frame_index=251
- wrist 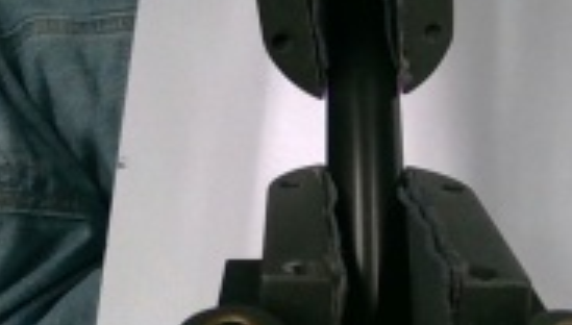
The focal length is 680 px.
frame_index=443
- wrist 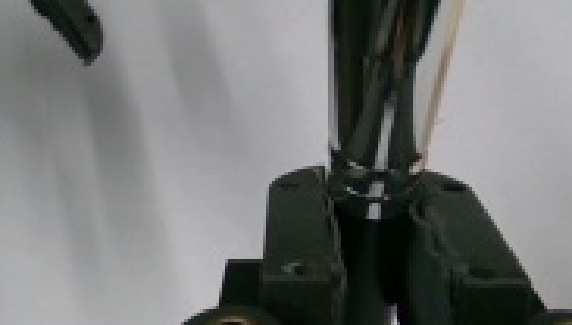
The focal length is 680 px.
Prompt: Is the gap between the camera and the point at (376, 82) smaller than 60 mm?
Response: no

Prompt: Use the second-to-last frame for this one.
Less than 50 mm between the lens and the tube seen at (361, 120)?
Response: no

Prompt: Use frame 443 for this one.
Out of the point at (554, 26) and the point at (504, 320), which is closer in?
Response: the point at (504, 320)

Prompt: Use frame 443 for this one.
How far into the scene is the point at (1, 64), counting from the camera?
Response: 349 mm

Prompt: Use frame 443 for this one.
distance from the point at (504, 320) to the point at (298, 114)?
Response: 233 mm

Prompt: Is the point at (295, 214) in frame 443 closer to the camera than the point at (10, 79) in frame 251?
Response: yes

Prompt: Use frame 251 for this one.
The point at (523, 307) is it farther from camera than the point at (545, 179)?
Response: no

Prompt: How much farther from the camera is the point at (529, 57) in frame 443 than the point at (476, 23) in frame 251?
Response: 90 mm

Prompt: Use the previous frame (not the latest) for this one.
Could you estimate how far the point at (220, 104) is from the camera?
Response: 214 mm

